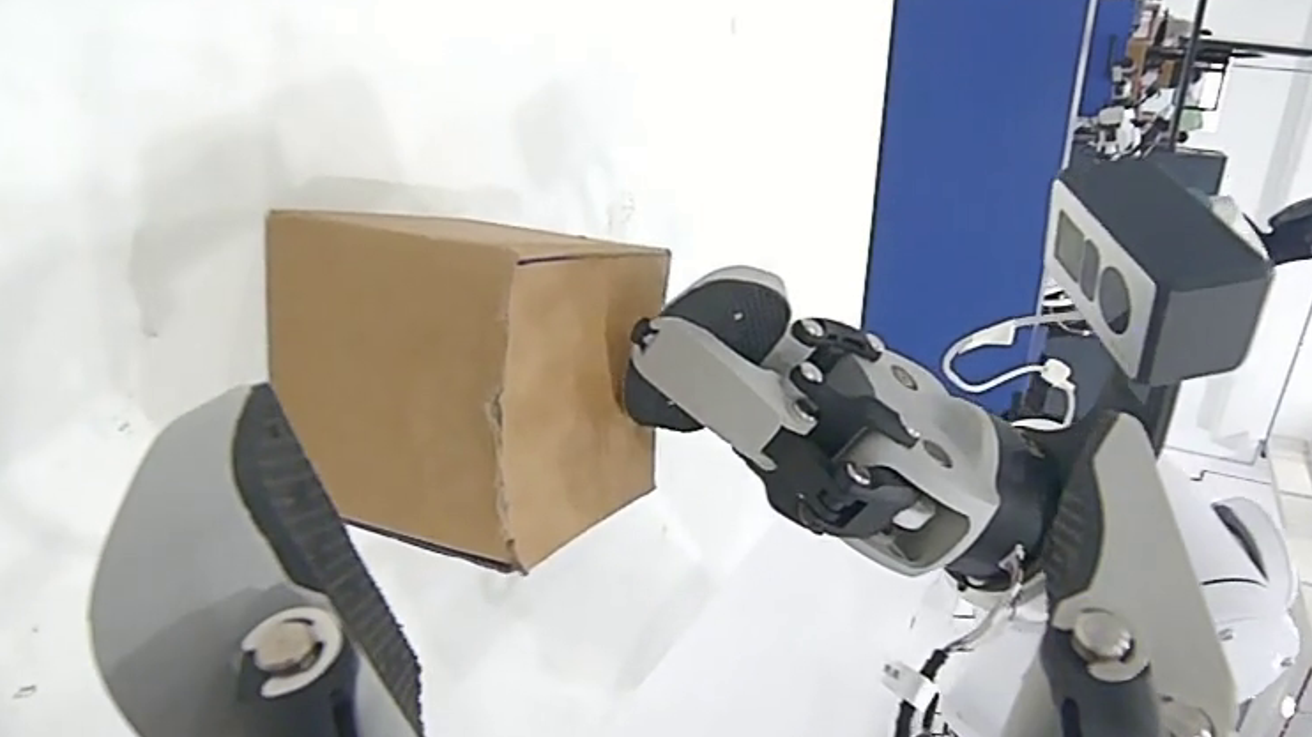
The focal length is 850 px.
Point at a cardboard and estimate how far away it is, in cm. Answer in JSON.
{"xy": [446, 364], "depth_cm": 21.0}
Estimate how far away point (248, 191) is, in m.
0.214
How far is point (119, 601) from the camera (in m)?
0.076
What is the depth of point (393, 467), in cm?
22.2
